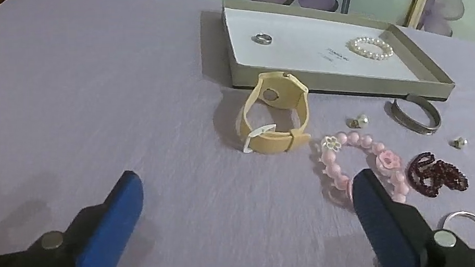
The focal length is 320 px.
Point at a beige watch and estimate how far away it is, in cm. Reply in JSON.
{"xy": [280, 90], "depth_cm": 29.0}
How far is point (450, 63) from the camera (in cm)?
49.8
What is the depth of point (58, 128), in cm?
23.1
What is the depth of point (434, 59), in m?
0.50
